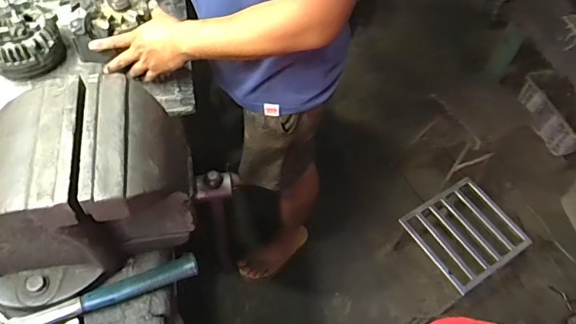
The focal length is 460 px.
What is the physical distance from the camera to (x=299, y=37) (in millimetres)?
724

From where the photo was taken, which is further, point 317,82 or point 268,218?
point 268,218

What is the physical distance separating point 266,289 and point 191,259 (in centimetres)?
91.9

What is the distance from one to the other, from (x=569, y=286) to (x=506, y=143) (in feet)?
1.900

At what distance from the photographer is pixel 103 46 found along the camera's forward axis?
33.41 inches

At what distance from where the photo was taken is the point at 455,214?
1615 mm

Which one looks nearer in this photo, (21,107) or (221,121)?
(21,107)

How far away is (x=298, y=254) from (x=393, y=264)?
0.349 metres

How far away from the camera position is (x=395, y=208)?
1760 millimetres

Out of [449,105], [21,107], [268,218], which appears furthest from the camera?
[268,218]

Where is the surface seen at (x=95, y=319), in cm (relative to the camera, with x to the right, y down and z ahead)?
(-29.6, 24.2, 70.3)

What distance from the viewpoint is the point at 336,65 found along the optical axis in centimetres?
94.5

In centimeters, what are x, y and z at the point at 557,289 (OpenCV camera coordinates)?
(99.4, 46.9, 168.6)

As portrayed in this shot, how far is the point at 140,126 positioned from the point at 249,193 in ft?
3.699

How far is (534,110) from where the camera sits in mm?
1887

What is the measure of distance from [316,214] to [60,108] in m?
1.188

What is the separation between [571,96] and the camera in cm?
172.3

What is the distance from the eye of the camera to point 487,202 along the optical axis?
5.389ft

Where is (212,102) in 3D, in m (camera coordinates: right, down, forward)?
(-0.270, -0.215, 1.640)

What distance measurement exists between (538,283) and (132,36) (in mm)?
1635

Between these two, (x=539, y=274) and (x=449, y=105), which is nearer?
(x=449, y=105)

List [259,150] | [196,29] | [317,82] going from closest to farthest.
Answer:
1. [196,29]
2. [317,82]
3. [259,150]

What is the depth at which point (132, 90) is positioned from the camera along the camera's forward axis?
62.2 cm
